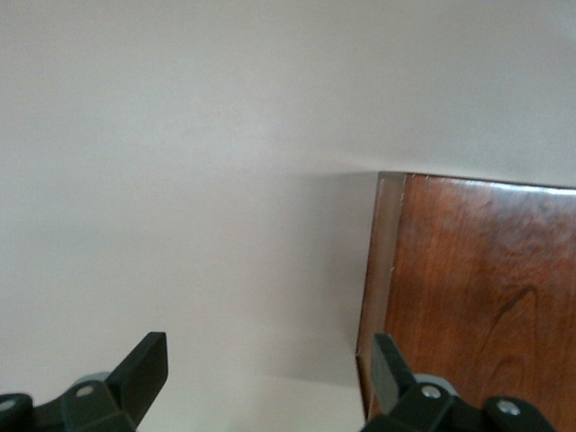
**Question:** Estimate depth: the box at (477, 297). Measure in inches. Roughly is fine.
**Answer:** 16 inches

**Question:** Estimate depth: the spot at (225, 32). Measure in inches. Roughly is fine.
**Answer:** 23 inches

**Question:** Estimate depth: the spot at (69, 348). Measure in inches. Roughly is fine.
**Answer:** 28 inches

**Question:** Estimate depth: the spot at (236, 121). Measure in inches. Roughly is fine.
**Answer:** 24 inches

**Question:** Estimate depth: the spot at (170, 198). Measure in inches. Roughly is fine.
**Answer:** 25 inches

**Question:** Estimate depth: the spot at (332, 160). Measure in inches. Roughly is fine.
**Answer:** 24 inches

